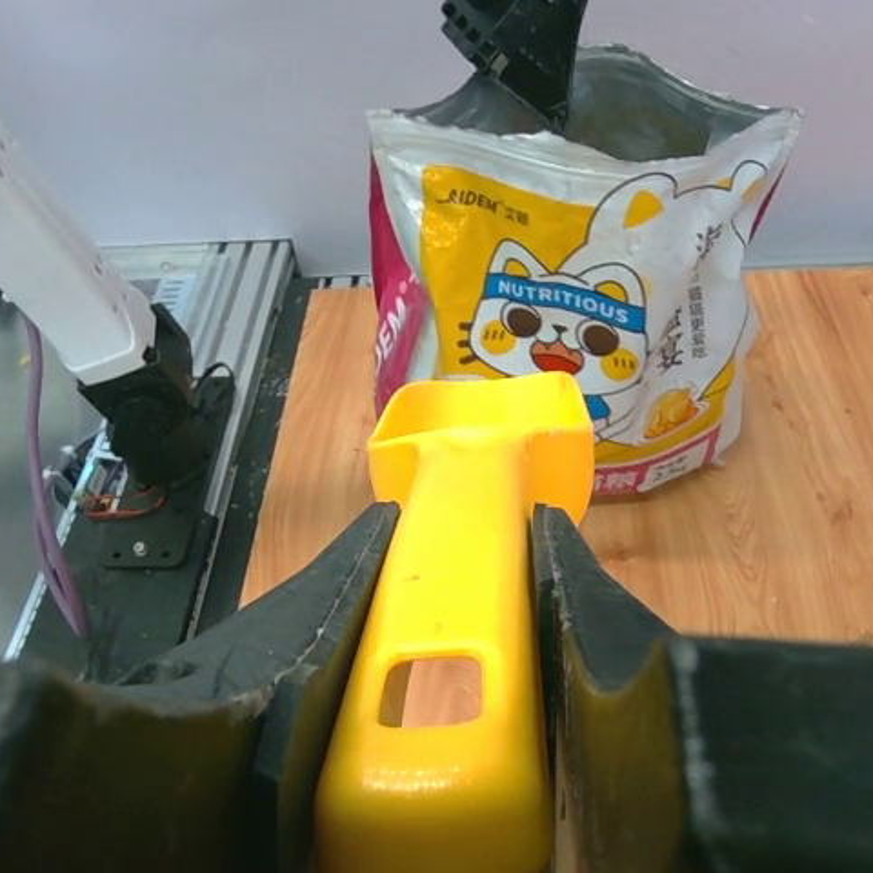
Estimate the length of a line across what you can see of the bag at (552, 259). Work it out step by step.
True span ≈ 24.7 cm
Edge pixels: (371, 224), (747, 297)
Apparent span = √((747 − 371)² + (297 − 224)²) = 383 px
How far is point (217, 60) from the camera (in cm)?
70.9
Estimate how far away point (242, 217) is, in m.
0.846
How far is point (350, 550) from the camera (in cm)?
11.7
